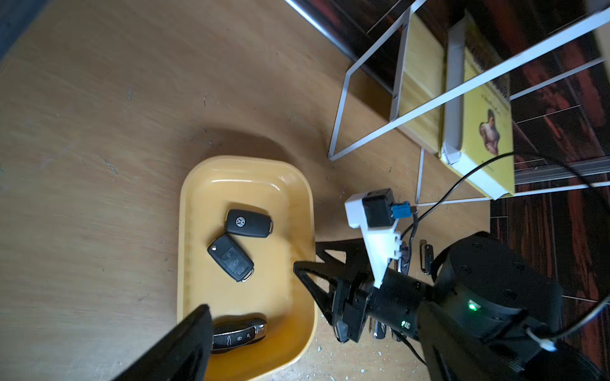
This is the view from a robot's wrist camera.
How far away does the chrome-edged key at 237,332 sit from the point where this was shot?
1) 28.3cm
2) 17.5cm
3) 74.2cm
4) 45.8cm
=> 1
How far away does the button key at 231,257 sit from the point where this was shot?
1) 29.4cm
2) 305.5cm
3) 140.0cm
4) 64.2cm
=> 1
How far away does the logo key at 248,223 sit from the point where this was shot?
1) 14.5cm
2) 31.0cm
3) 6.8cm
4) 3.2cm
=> 2
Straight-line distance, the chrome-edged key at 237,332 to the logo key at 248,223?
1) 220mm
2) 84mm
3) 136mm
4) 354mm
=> 3
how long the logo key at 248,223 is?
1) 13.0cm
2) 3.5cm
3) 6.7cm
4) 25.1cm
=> 3
